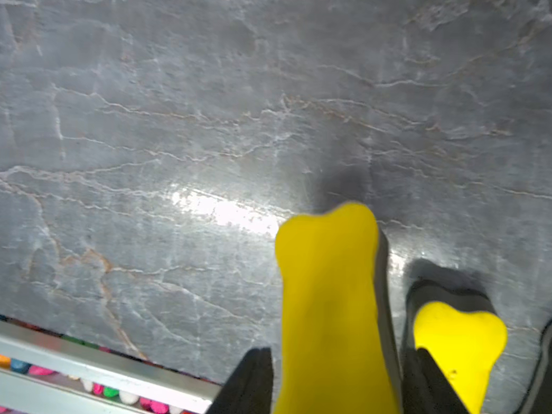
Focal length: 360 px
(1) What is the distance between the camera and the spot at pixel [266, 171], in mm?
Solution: 160mm
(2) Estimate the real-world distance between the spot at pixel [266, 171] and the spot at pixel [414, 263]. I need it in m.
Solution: 0.078m
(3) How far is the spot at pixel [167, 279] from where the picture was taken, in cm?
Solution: 18.4cm
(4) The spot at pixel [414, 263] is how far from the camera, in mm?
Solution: 157mm
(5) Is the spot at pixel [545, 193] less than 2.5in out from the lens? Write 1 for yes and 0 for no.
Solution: 0
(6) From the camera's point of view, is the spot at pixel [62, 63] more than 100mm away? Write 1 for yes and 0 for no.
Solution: 1
